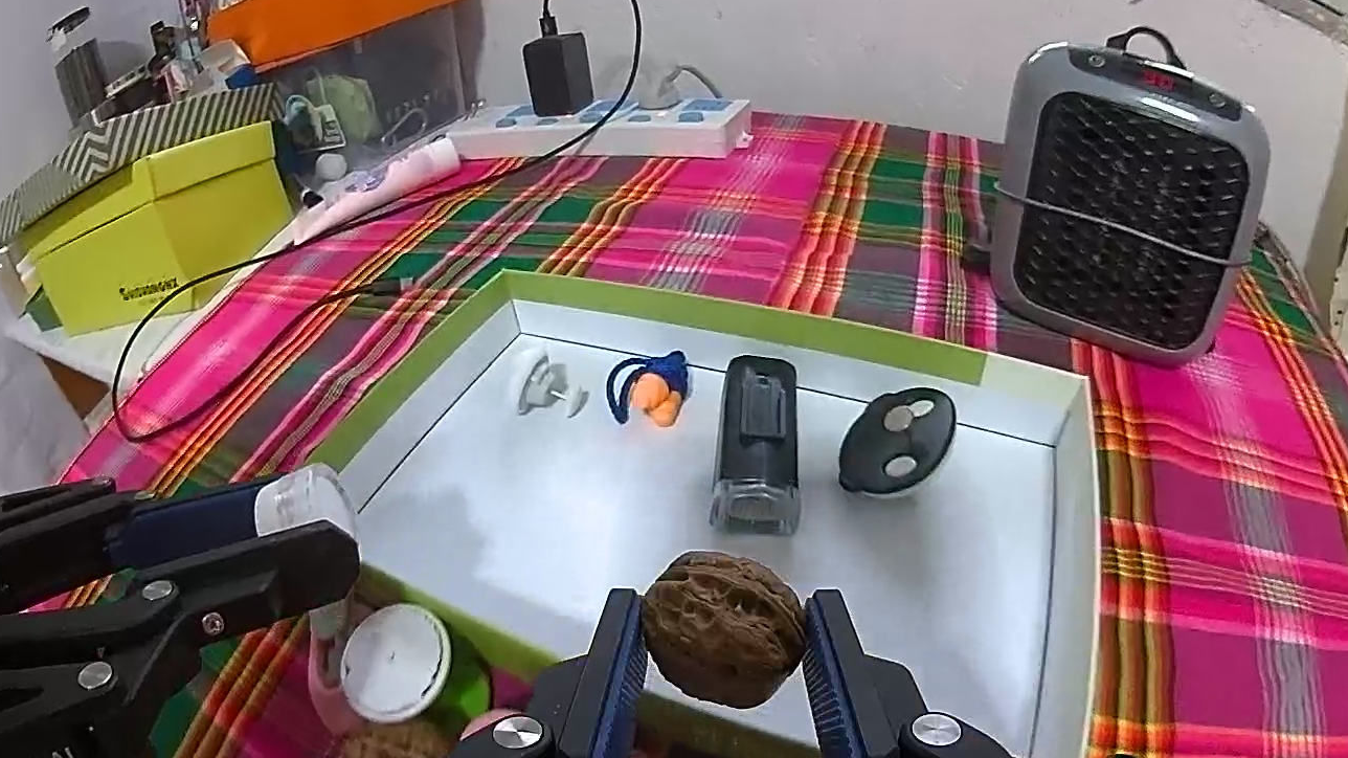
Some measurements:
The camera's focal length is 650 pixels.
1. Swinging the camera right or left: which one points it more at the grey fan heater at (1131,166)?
Right
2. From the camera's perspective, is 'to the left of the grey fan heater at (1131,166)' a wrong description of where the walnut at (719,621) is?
No
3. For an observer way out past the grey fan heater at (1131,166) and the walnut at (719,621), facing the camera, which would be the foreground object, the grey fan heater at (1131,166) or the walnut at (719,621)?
The grey fan heater
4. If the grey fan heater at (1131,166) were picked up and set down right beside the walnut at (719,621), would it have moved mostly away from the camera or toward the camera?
Toward the camera
